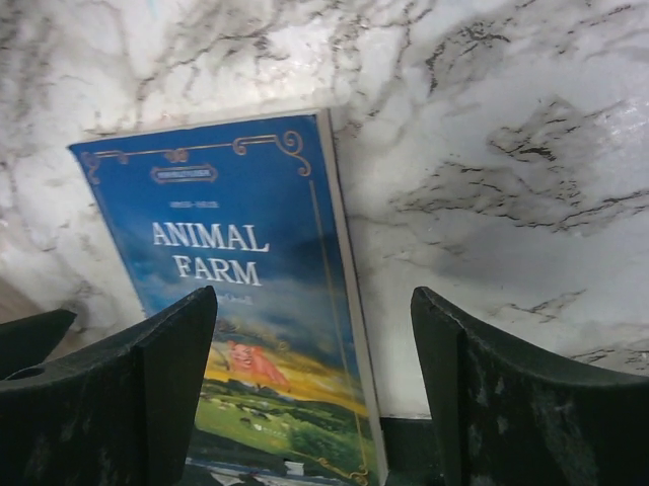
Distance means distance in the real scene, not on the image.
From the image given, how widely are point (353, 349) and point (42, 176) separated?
0.215m

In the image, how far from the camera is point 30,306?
0.331m

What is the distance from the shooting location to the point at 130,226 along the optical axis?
0.691 feet

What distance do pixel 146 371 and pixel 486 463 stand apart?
0.255 feet

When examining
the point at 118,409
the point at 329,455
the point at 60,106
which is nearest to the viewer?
the point at 118,409

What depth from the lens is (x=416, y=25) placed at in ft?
0.400

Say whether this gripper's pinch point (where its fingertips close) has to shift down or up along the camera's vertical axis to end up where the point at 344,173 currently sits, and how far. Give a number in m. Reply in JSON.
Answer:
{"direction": "up", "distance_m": 0.048}

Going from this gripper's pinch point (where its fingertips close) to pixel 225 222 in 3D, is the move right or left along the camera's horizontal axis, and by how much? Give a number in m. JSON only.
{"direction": "left", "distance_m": 0.040}

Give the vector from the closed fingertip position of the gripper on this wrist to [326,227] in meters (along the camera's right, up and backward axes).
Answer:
(0.005, 0.027, -0.006)

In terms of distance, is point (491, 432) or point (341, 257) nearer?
point (491, 432)

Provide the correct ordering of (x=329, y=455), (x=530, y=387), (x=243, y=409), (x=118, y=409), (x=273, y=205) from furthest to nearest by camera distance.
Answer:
(x=243, y=409) > (x=329, y=455) > (x=273, y=205) > (x=118, y=409) > (x=530, y=387)

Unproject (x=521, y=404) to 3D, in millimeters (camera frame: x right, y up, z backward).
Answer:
(32, -26, -64)

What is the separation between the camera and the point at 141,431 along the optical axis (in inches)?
3.59

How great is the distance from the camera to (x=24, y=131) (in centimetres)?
22.6

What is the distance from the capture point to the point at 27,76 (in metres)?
0.204

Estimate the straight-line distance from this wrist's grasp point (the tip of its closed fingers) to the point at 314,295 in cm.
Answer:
2.5

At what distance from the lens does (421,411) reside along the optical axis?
19.9 cm

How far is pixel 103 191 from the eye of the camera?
0.677 ft

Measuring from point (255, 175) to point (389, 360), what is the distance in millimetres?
108

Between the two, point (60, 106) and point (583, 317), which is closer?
point (583, 317)

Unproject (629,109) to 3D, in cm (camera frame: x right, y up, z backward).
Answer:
(8.5, 3.8, -11.0)

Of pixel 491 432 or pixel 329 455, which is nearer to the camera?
pixel 491 432

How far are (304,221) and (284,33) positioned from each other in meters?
0.068

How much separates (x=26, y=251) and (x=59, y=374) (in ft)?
0.912

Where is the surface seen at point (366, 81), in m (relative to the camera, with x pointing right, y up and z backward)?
(0.013, 0.057, -0.136)

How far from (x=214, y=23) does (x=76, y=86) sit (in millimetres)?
92

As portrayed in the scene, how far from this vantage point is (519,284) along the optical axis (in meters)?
0.147
